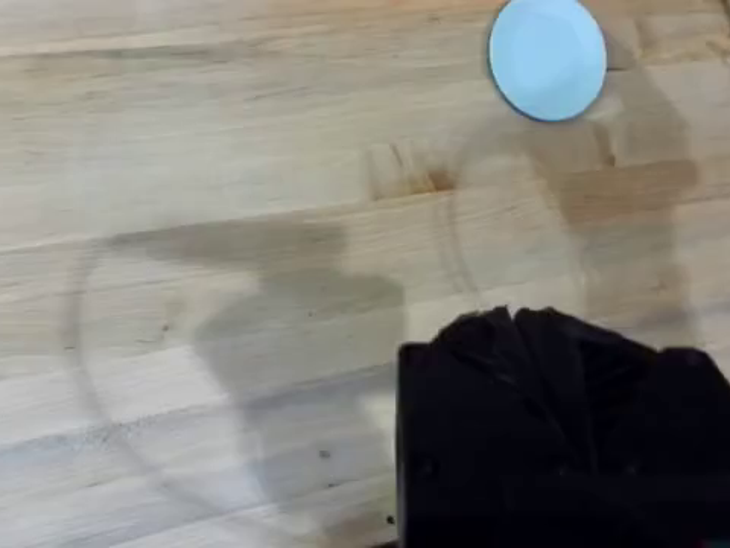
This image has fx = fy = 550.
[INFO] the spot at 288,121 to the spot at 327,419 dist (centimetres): 24.5
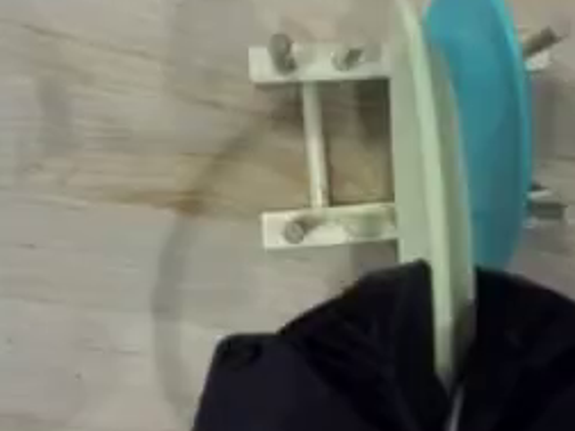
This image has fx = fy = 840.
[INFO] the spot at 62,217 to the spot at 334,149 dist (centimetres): 11.4
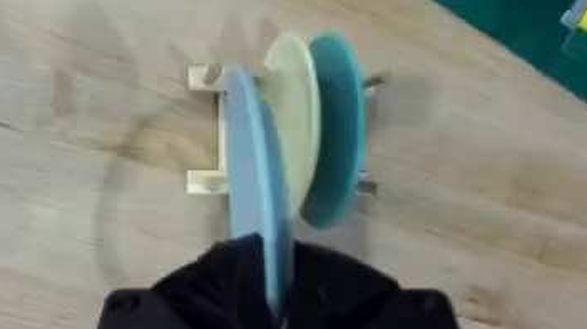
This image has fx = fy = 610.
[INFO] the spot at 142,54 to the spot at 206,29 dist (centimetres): 4.6
